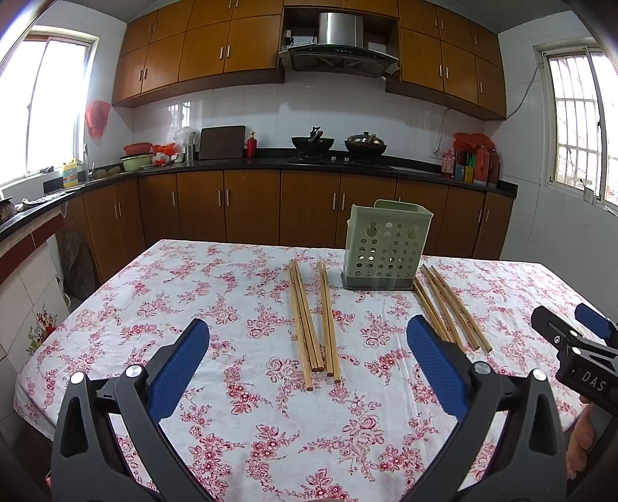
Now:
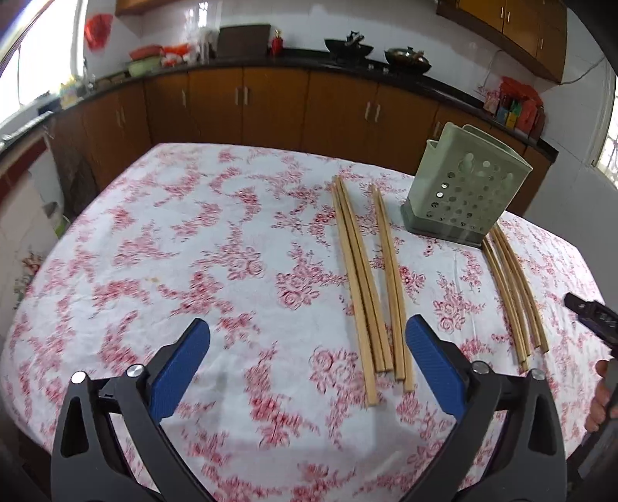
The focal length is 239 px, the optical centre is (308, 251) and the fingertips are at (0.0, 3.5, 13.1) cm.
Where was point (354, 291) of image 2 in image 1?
[298, 327]
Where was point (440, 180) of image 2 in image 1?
[356, 246]
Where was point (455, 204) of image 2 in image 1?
[375, 261]
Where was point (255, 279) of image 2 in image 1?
[233, 323]
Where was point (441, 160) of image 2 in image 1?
[353, 232]
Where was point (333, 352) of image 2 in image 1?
[282, 360]
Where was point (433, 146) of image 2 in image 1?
[350, 224]
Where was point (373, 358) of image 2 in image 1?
[309, 363]
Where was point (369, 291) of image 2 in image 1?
[308, 326]
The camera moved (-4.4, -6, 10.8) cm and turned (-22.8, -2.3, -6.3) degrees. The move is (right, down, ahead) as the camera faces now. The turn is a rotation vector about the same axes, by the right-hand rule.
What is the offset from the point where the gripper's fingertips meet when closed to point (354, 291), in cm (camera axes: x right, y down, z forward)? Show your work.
Same point in image 1: (298, 327)
Lens distortion: small
Without the rotation = (298, 327) rotated by (22.8, 2.3, 6.3) degrees = (305, 229)
Shift in y = 229 - 291 = -62 px
Pixels from centre = 229 - 251 = -22 px
Depth = (focal length * move down - pixels from centre * move ahead) / shift = (239 * (-6) - (-22) * 10.8) / (-62) = (-1434 - (-237.6)) / (-62) = -1196.4 / (-62) = 19.3 cm
Right of the camera = (x - centre x) * depth / focal length = (354 - 308) * 19.3 / 239 = 3.7 cm
Down from the camera = (y - centre y) * depth / focal length = (291 - 251) * 19.3 / 239 = 3.2 cm
Offset = (right, down, depth) - fingertips = (3.7, 3.2, 19.3) - (0.0, 3.5, 13.1) = (3.7, -0.3, 6.2) cm
Would the fingertips close on that exact spot? no
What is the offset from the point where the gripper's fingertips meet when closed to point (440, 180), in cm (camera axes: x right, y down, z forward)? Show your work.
Same point in image 1: (356, 246)
Lens distortion: too large to triangulate
Estimated depth: about 21.5 cm
Right of the camera: about 13.8 cm
Down from the camera: about -7.4 cm
Offset = (right, down, depth) - fingertips = (13.8, -7.4, 21.5) - (0.0, 3.5, 13.1) = (13.8, -10.9, 8.4) cm
Would the fingertips close on that exact spot? no
